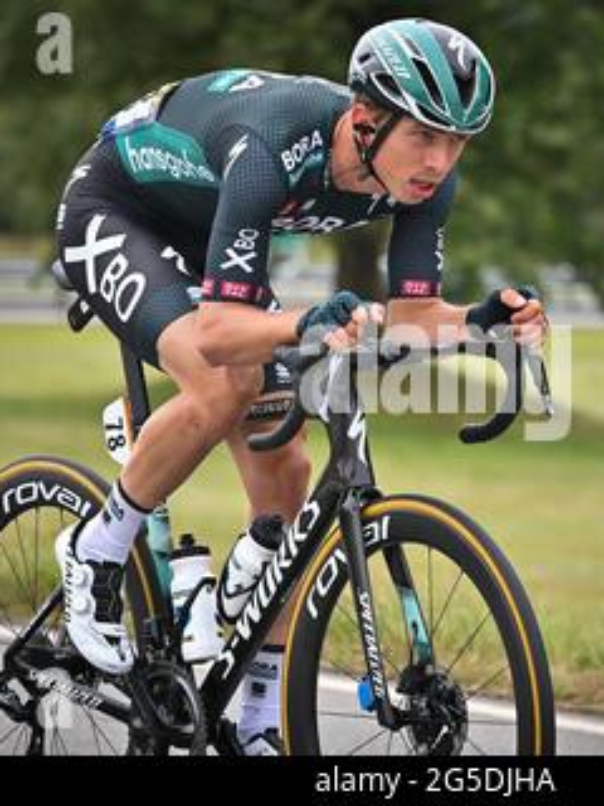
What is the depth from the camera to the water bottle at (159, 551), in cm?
965.6
